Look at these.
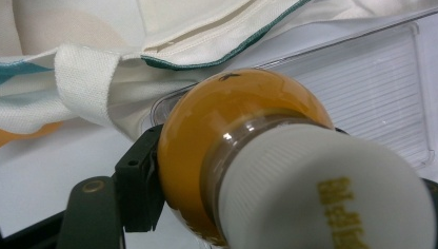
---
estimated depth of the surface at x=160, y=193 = 10 cm
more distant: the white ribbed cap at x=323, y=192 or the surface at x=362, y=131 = the surface at x=362, y=131
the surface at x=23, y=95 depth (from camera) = 12 cm
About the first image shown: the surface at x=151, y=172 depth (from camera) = 9 cm
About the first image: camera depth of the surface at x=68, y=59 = 9 cm
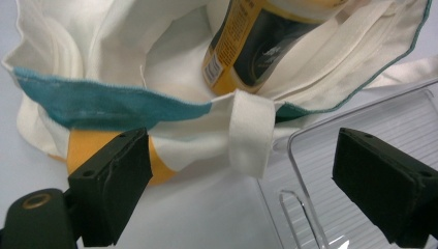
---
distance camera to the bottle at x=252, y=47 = 14 cm
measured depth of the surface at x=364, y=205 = 8 cm
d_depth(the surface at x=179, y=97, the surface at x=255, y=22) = 8 cm
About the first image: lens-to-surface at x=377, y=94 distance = 22 cm
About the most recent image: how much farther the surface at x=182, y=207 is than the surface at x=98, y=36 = 6 cm
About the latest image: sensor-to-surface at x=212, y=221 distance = 19 cm
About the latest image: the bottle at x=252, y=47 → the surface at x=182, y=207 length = 14 cm
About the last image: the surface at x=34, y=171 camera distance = 17 cm
